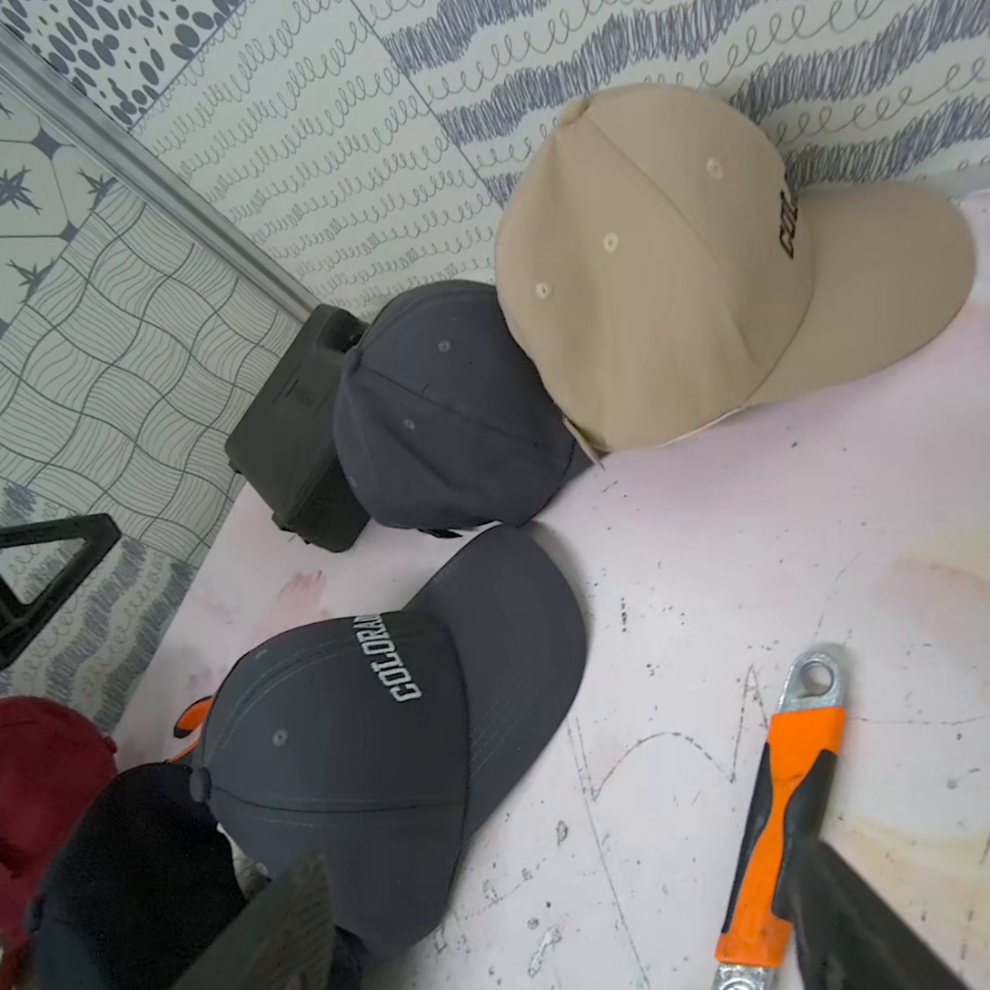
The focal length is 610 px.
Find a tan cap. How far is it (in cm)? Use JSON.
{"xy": [697, 297], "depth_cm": 28.6}
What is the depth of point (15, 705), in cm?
50.3
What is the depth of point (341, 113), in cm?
50.2
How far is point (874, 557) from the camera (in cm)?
27.9
